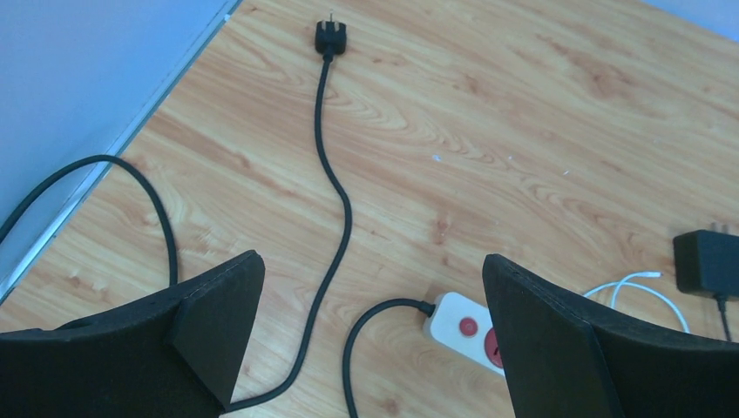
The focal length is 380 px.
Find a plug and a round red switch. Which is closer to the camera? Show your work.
Plug: at (329, 30), depth ≈ 41.4 cm
Round red switch: at (468, 326), depth ≈ 32.7 cm
Compare the depths: 32.7 < 41.4
Answer: round red switch
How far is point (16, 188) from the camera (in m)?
0.35
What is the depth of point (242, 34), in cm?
43.2
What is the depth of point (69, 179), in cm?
37.2
